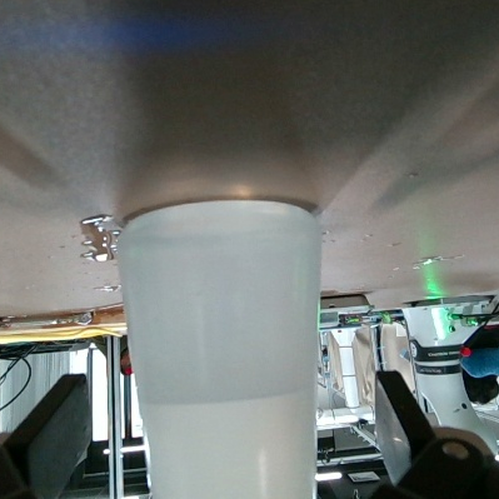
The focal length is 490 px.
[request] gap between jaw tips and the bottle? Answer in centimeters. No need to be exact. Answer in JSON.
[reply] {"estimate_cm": 3}
